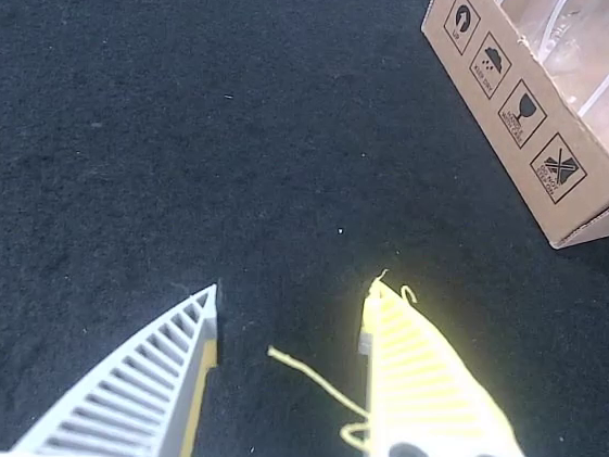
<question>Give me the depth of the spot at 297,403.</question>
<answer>about 18.8 centimetres</answer>
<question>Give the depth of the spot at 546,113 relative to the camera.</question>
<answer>about 22.2 centimetres</answer>
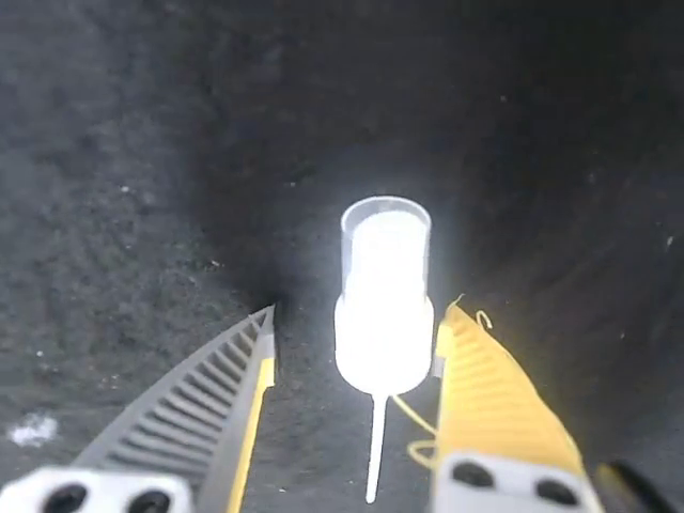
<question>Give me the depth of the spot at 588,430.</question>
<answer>about 17.9 centimetres</answer>
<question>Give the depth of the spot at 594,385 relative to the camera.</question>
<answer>about 16.0 centimetres</answer>
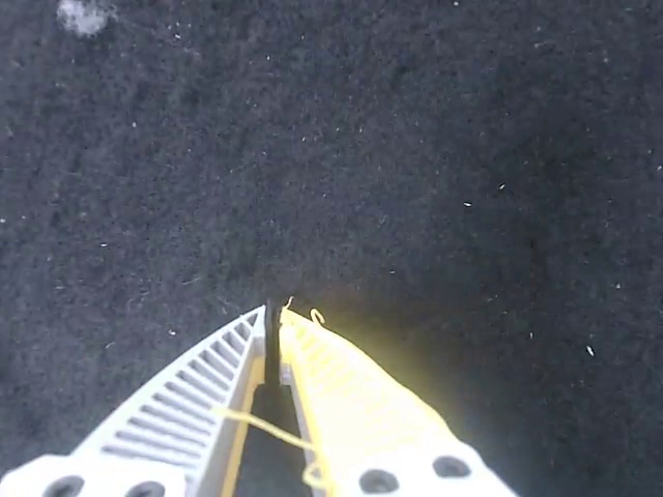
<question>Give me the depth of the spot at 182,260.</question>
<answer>about 13.6 centimetres</answer>
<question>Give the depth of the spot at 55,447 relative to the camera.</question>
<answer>about 13.2 centimetres</answer>
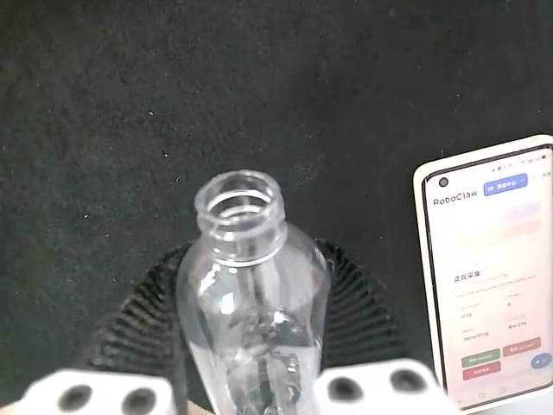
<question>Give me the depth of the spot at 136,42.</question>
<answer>about 17.2 centimetres</answer>
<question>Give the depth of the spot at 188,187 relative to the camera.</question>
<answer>about 19.1 centimetres</answer>
